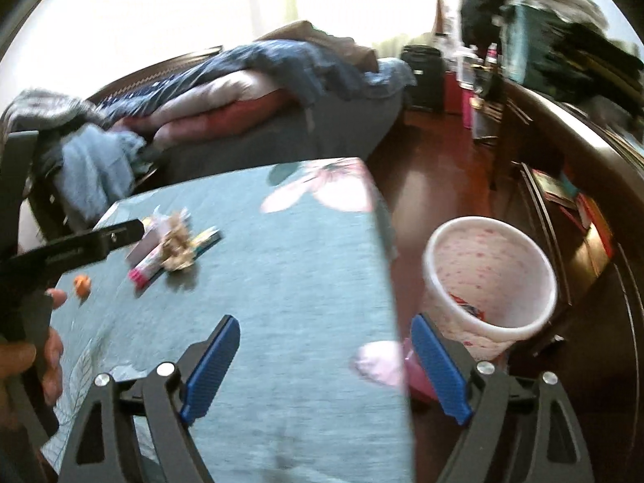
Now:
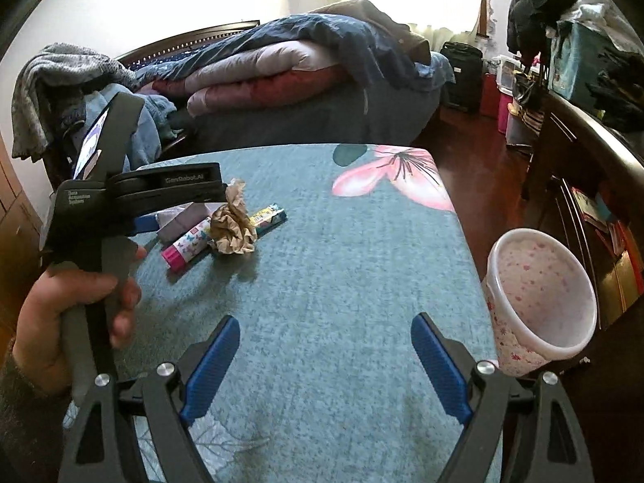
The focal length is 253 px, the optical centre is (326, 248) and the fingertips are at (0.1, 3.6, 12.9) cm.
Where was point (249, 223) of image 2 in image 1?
[190, 244]
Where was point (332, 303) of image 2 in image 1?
[247, 300]
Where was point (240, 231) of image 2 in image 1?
[181, 251]
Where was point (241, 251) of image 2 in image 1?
[181, 267]
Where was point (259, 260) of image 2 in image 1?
[198, 272]
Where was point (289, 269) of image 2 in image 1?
[219, 276]
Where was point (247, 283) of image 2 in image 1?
[189, 291]
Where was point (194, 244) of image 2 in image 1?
[151, 265]
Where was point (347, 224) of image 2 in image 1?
[269, 235]
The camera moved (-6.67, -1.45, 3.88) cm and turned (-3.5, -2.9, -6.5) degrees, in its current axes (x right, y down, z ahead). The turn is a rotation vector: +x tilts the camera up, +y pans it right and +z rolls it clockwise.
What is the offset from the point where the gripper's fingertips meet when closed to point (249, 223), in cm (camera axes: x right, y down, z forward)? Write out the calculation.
Same point in image 1: (190, 244)
Lens distortion: too large to triangulate
Estimated depth ~ 21.3 cm
Right of the camera ~ -6.7 cm
Down from the camera ~ -2.2 cm
From the fingertips = (right, down, depth) - fingertips = (-6.7, -2.2, 21.3) - (0.1, 3.6, 12.9) = (-6.8, -5.8, 8.4) cm
Between the fingers? no
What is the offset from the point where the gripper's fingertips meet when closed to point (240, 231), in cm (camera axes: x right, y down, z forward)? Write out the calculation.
Same point in image 1: (181, 251)
Lens distortion: too large to triangulate
Estimated depth ~ 20.4 cm
Right of the camera ~ -7.3 cm
Down from the camera ~ -1.5 cm
From the fingertips = (right, down, depth) - fingertips = (-7.3, -1.5, 20.4) - (0.1, 3.6, 12.9) = (-7.4, -5.1, 7.5) cm
Between the fingers? no
